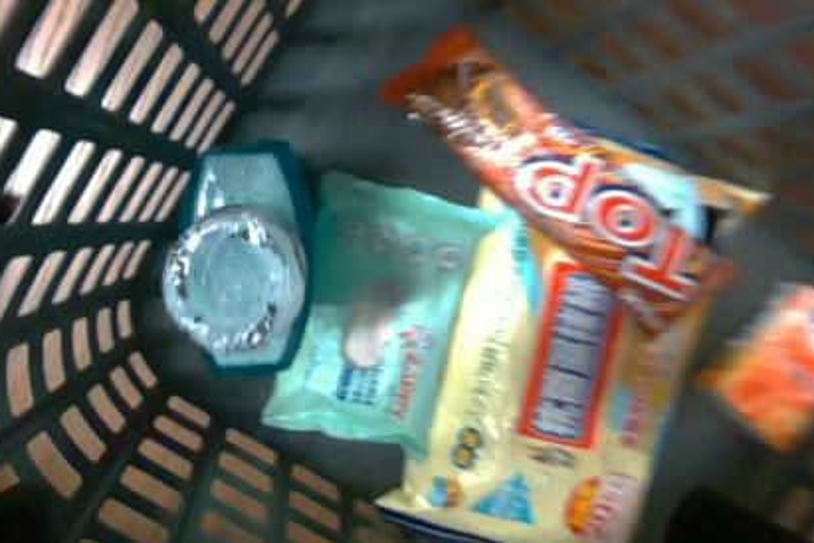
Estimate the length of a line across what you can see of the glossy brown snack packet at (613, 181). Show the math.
Real size ≈ 16.3 cm
Endpoints: (447, 34), (723, 278)
Size in the image = √((723 − 447)² + (278 − 34)²) = 368 px
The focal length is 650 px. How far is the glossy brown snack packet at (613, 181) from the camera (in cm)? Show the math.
Distance from the camera = focal length × real size / size in the image = 650 × 16.3 / 368 = 28.8 cm
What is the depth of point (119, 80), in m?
0.163
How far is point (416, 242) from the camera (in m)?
0.291
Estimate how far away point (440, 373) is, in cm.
29.5
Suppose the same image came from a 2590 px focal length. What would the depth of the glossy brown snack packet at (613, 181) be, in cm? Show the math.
Distance from the camera = focal length × real size / size in the image = 2590 × 16.3 / 368 = 114.7 cm
